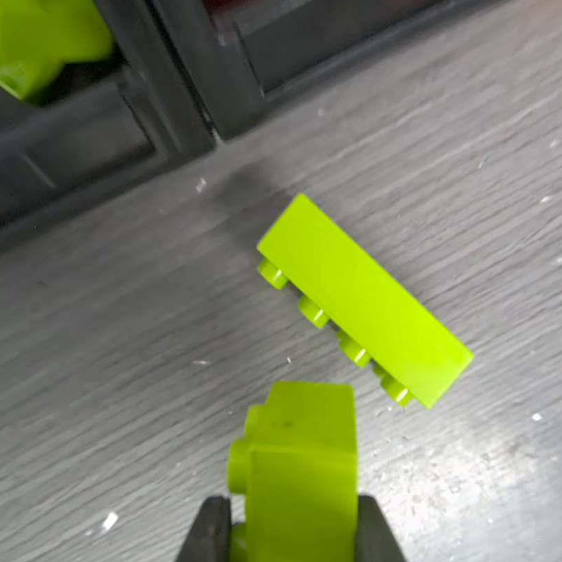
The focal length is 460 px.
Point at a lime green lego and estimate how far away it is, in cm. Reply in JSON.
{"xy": [391, 336], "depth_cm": 13.0}
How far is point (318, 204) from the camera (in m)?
0.159
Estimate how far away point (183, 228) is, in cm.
16.1
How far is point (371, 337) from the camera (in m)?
0.130
